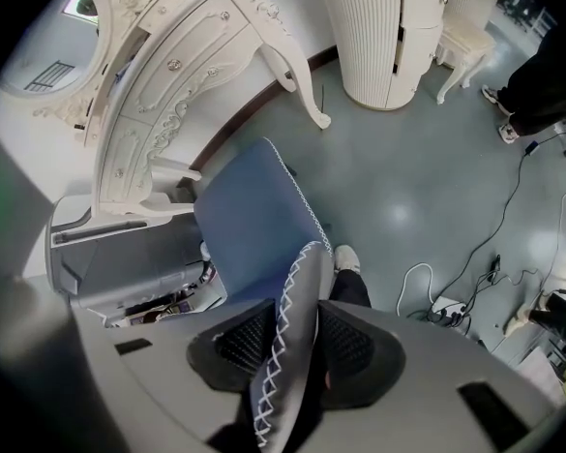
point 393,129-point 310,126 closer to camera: Point 393,129
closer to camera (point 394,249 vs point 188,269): Point 394,249
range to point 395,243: 0.601 m
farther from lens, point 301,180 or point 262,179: Point 301,180
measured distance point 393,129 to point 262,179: 0.748 m
